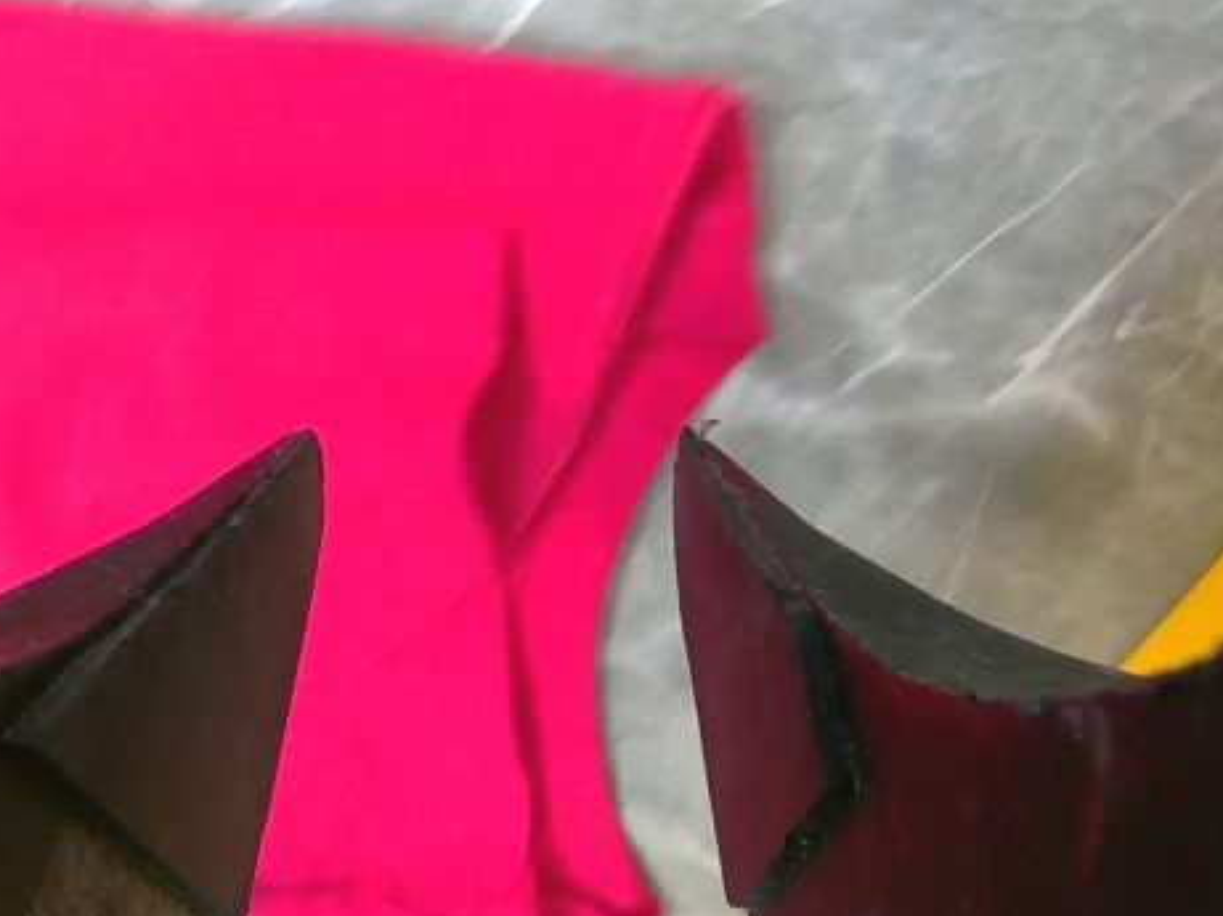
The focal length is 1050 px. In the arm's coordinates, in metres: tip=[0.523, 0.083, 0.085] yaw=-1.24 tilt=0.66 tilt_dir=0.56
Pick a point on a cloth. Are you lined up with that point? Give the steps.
Cloth: at (11, 266)
Spot straight below the gripper: (558, 355)
Offset right in the picture ≈ -0.120 m
Offset up in the picture ≈ 0.014 m
Picture right, in the arm's axes = (cos(yaw), sin(yaw)) = (cos(-1.24), sin(-1.24)) = (0.325, -0.946)
Picture up, in the arm's axes = (-sin(yaw), cos(yaw)) = (0.946, 0.325)
Move = offset right · picture right + offset up · picture up = -0.120 · (0.325, -0.946) + 0.014 · (0.946, 0.325) = (-0.026, 0.118) m
New position = tip + move = (0.523, 0.083) + (-0.026, 0.118) = (0.497, 0.201) m
Distance to move = √((-0.026)² + 0.118²) = 0.121 m
Lined up (within 0.02 m)? 0.121 ≥ 0.02, so no
